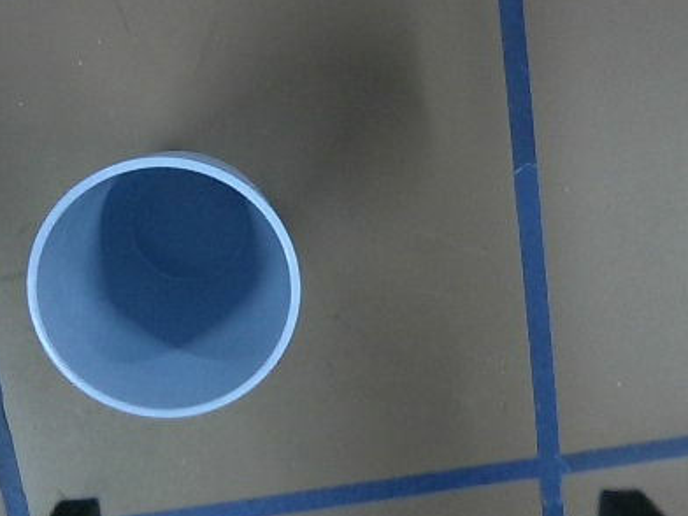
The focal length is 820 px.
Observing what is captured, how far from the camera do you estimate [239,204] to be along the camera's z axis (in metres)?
0.334

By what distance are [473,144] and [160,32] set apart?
13.5 centimetres

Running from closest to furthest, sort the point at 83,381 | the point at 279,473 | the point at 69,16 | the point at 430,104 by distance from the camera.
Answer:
the point at 83,381 < the point at 69,16 < the point at 430,104 < the point at 279,473

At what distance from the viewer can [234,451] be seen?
1.182 ft

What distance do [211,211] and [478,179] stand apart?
0.112 m

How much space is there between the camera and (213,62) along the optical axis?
12.63 inches

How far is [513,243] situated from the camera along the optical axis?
0.352m

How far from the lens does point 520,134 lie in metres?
0.342

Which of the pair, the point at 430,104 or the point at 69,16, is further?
the point at 430,104

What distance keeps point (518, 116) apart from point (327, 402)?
14.6 cm

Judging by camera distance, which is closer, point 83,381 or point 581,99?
point 83,381

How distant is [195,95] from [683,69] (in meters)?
0.200

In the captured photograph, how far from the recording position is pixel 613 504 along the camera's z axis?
14.5 cm

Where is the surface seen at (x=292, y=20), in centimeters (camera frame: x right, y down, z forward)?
(-2.1, -9.5, 32.1)

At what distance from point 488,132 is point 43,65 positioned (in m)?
0.182

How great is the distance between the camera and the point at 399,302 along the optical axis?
353mm

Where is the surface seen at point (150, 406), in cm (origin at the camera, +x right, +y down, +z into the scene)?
(-5.8, 4.5, 24.5)

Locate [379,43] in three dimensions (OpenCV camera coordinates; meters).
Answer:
(0.014, -0.087, 0.327)

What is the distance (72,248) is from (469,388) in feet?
0.607

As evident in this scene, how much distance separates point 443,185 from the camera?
0.343 meters

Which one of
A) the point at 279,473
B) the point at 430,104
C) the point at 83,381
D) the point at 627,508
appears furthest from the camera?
the point at 279,473

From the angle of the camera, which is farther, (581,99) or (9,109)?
(581,99)

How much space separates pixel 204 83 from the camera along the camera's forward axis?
12.69 inches
